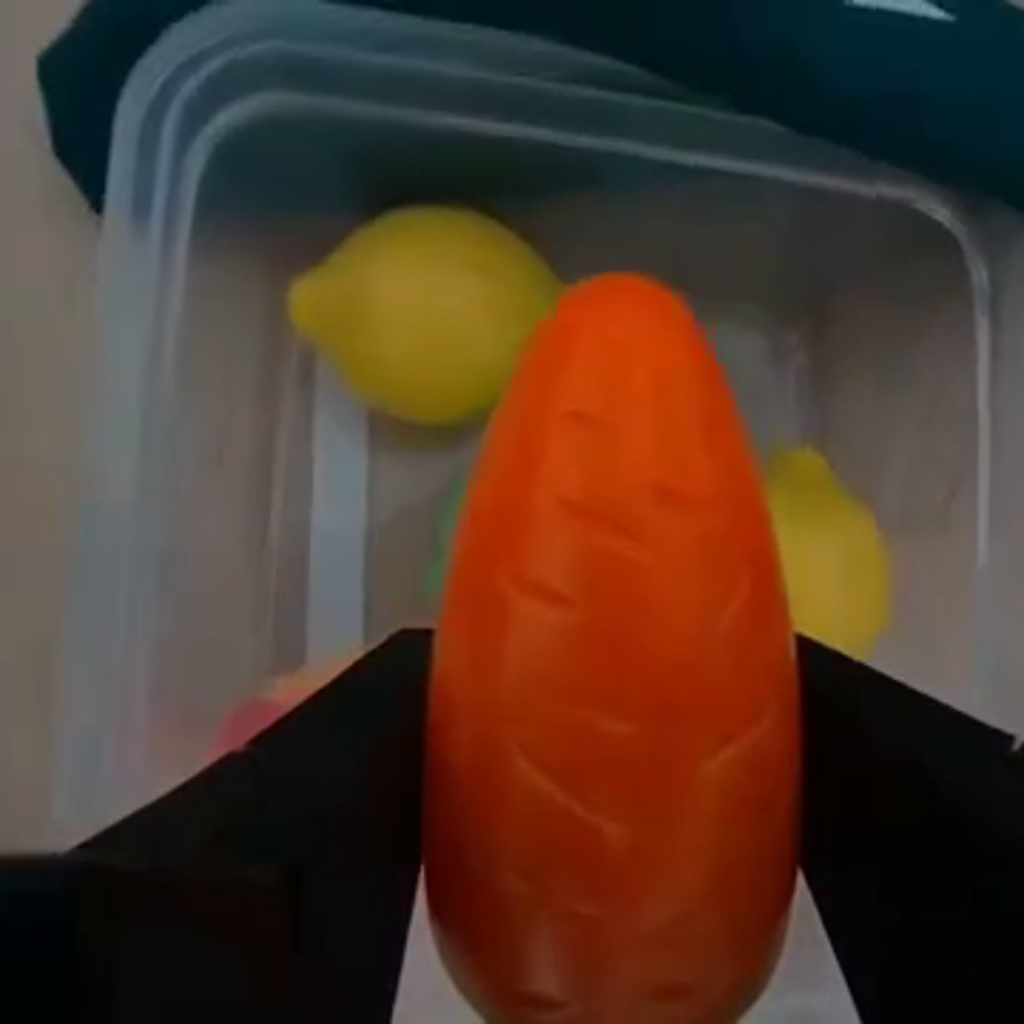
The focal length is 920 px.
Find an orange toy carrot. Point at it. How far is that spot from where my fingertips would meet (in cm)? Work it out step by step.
Where the fingertips would meet: at (604, 680), depth ≈ 11.0 cm
Orange toy carrot: at (615, 641), depth ≈ 7.8 cm
Forward = object depth − fingertip depth = 7.8 − 11.0 = -3.2 cm
Right of the fingertips ≈ -0.2 cm
Down from the fingertips ≈ -0.9 cm
Total distance = √(forward² + right² + down²) = √((-3.2)² + (-0.2)² + (-0.9)²) = 3.3 cm
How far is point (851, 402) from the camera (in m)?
0.235
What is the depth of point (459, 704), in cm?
8.2
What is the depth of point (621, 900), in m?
0.077
